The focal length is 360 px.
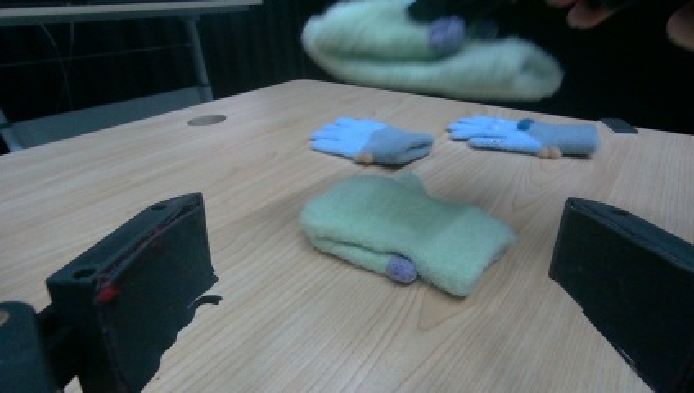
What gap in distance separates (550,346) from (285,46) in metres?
2.042

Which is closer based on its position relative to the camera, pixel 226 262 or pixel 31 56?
pixel 226 262

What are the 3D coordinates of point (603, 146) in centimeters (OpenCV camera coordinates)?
(24.6, -4.8, 33.9)

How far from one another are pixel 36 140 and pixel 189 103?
583 mm

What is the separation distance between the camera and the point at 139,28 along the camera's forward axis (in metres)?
1.538

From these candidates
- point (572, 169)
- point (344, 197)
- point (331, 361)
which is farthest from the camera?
point (572, 169)

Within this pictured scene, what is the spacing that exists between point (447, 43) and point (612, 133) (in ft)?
1.051

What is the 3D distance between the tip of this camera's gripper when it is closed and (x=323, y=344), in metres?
0.075

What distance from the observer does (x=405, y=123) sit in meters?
0.417

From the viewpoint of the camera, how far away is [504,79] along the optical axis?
0.485 feet

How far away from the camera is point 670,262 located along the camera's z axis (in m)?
0.064

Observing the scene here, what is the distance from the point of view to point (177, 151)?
372 mm

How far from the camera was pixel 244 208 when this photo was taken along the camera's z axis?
26.3 centimetres

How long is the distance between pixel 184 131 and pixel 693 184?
0.494 metres

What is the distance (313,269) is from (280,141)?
0.710ft

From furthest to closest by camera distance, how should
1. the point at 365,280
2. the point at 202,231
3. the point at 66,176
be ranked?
the point at 66,176 → the point at 365,280 → the point at 202,231

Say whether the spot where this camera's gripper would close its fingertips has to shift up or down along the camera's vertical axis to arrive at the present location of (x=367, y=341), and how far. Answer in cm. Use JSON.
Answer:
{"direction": "down", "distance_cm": 5.7}

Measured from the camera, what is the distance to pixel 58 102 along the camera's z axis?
1.452 metres

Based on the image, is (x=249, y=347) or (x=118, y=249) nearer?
(x=118, y=249)

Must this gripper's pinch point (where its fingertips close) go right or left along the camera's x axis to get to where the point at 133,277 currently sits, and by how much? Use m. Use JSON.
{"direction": "left", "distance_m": 0.046}

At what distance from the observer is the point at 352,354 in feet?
0.499

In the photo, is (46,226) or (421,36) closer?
(421,36)

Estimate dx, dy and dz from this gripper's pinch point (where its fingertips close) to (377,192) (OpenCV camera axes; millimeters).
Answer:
(9, -10, 104)

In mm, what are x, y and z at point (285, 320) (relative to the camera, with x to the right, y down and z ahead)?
(-29, 59, 169)

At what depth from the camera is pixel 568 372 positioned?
140mm

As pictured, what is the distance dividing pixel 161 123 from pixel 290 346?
1.359ft

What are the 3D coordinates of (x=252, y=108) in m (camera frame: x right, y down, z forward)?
(-0.134, -0.125, 0.505)
